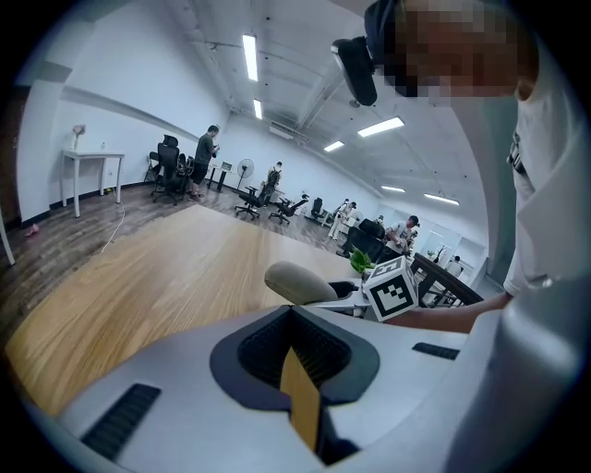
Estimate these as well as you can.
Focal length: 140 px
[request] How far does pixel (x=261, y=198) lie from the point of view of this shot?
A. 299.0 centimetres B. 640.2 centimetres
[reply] A. 299.0 centimetres
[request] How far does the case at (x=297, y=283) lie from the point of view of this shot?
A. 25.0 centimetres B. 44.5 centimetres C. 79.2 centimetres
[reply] A. 25.0 centimetres
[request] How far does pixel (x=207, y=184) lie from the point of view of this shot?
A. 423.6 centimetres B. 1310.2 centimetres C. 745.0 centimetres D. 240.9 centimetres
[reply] A. 423.6 centimetres
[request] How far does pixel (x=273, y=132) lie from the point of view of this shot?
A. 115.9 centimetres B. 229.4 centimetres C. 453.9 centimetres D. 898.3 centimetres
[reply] C. 453.9 centimetres
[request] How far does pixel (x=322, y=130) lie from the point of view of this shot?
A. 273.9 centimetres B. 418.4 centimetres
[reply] B. 418.4 centimetres
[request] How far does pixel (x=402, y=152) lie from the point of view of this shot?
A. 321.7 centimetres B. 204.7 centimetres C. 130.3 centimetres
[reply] A. 321.7 centimetres
